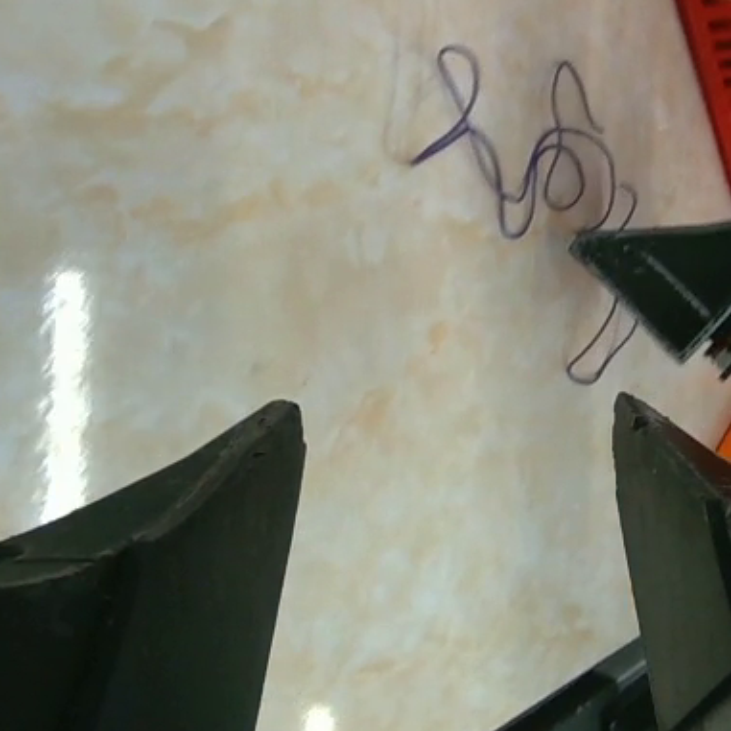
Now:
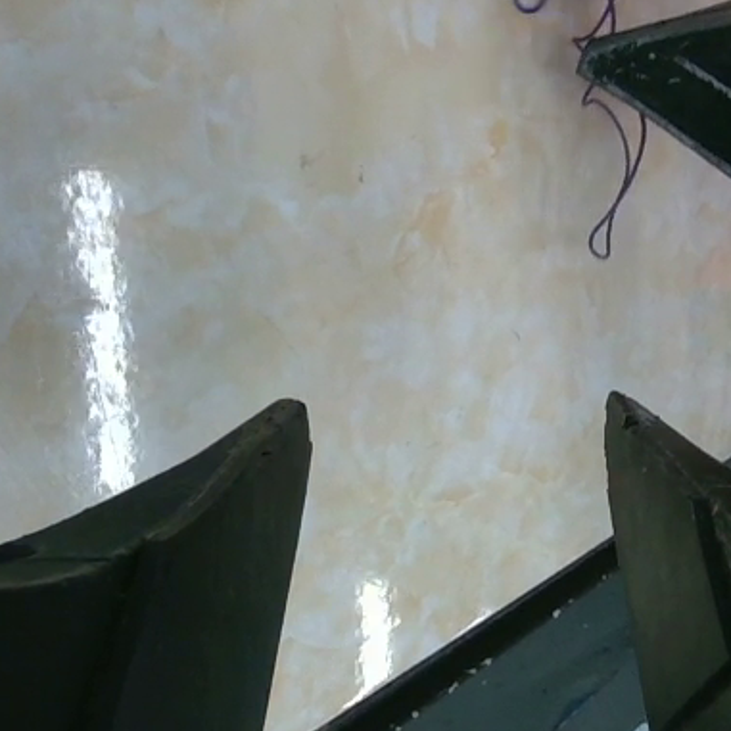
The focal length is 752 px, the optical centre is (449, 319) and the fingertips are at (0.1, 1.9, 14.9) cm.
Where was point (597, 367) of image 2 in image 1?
[525, 539]
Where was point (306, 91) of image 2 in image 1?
[261, 309]
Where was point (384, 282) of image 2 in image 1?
[320, 471]
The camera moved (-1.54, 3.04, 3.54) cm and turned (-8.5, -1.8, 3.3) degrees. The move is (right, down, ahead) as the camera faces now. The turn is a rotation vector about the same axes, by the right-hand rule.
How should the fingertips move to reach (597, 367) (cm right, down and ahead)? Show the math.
Match in image 1: (525, 539)
Lens distortion: small
Without the rotation = (525, 539) rotated by (8.5, 1.8, -3.3) degrees = (555, 418)
Disparity in y = 418 - 367 = 51 px
Pixels from centre = 418 - 319 = 99 px
Depth = (focal length · move down - pixels from centre · move ahead) / disparity = (752 · 3.04 - 99 · 3.54) / 51 = (2286.08 - 350.46) / 51 = 1935.62 / 51 = 38.0 cm
Right of the camera = (x - centre x) · depth / focal length = (597 - 449) · 38.0 / 752 = 7.5 cm
Down from the camera = (y - centre y) · depth / focal length = (367 - 319) · 38.0 / 752 = 2.4 cm
Offset = (right, down, depth) - fingertips = (7.5, 2.4, 38.0) - (0.1, 1.9, 14.9) = (7.4, 0.5, 23.1) cm
Between the fingers? no
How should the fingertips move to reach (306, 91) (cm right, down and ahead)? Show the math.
Match in image 1: (261, 309)
Lens distortion: small
Without the rotation = (261, 309) rotated by (8.5, 1.8, -3.3) degrees = (280, 207)
Disparity in y = 207 - 91 = 116 px
Pixels from centre = 207 - 319 = -112 px
Depth = (focal length · move down - pixels from centre · move ahead) / disparity = (752 · 3.04 - (-112) · 3.54) / 116 = (2286.08 - (-396.48)) / 116 = 2682.56 / 116 = 23.1 cm
Right of the camera = (x - centre x) · depth / focal length = (306 - 449) · 23.1 / 752 = -4.4 cm
Down from the camera = (y - centre y) · depth / focal length = (91 - 319) · 23.1 / 752 = -7.0 cm
Offset = (right, down, depth) - fingertips = (-4.4, -7.0, 23.1) - (0.1, 1.9, 14.9) = (-4.5, -8.9, 8.2) cm
Between the fingers? no
